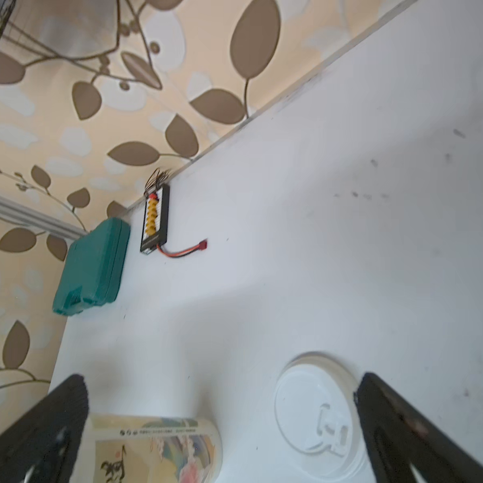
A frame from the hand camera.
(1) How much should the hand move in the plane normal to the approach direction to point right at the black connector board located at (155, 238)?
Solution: left by 11.8 centimetres; down by 14.8 centimetres
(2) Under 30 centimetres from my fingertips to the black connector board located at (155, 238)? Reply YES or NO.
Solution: NO
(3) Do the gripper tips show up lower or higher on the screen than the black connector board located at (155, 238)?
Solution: lower
